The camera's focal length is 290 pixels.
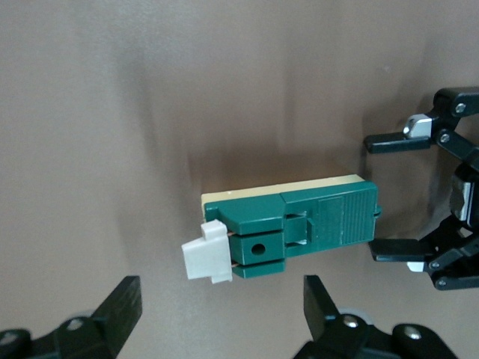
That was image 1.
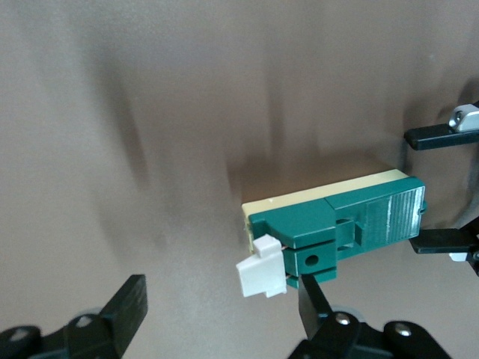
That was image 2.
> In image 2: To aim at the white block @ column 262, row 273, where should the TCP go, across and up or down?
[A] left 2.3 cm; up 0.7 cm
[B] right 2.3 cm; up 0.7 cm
B
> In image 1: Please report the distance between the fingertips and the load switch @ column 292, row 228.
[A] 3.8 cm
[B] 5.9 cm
B
